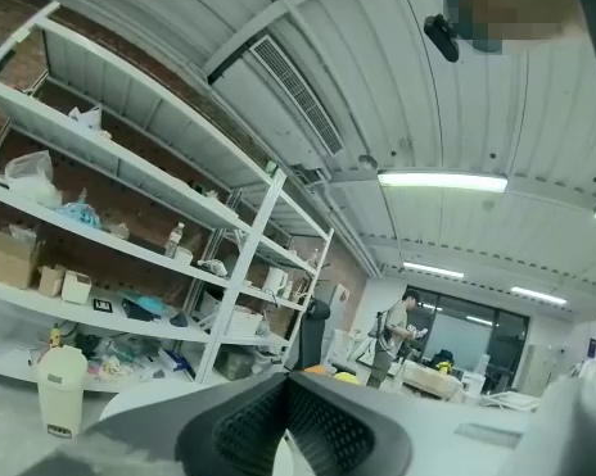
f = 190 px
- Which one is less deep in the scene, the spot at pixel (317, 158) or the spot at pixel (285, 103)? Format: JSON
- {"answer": "spot at pixel (285, 103)"}
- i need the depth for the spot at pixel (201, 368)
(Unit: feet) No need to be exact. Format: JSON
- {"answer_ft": 3}
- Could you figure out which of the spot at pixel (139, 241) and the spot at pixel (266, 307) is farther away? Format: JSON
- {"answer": "spot at pixel (266, 307)"}
